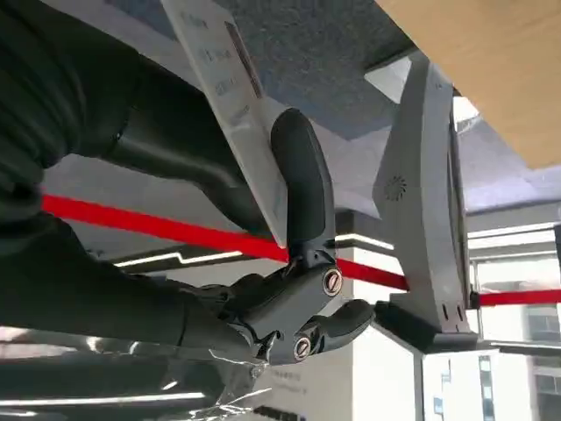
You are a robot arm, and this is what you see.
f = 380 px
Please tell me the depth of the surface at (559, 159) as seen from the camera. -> Approximately 48cm
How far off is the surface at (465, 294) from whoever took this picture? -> Approximately 141cm
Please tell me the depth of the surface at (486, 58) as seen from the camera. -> Approximately 30cm
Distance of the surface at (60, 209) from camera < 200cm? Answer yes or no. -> Yes
